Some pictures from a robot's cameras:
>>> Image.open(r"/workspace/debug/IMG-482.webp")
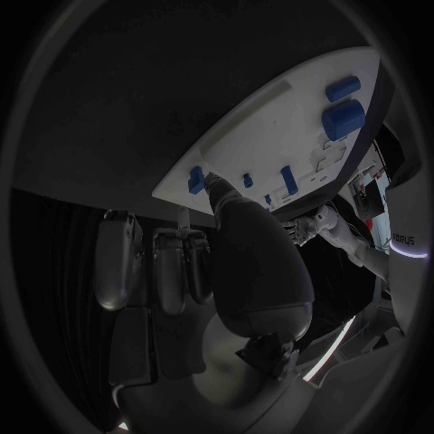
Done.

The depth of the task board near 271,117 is 9.9cm.
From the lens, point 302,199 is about 40.1cm away.
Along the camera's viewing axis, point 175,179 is 17.3cm out.
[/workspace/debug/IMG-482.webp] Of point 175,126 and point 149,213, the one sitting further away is point 149,213.
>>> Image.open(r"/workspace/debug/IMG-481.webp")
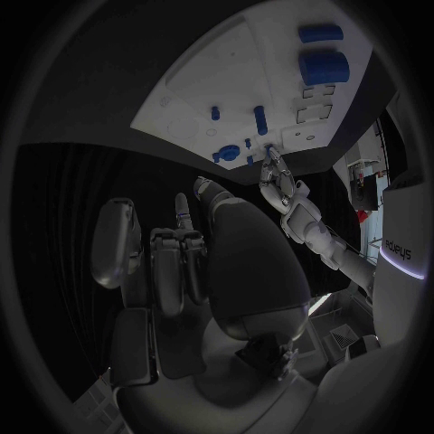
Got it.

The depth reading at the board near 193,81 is 11.2cm.
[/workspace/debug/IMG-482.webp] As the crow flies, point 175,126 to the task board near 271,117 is 10.1cm.
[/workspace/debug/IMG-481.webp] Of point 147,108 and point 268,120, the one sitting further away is point 268,120.
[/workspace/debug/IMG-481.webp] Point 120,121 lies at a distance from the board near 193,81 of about 15.1cm.
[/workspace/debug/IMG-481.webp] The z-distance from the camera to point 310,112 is 14.3cm.
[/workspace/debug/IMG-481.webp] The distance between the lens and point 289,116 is 18.7cm.
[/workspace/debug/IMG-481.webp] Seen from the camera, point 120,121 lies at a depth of 15.6cm.
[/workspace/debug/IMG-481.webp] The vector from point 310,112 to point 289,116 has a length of 5.1cm.
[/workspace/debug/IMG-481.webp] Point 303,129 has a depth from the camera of 21.1cm.
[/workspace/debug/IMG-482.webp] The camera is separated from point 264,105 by 8.8cm.
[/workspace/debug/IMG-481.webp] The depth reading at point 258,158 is 40.0cm.
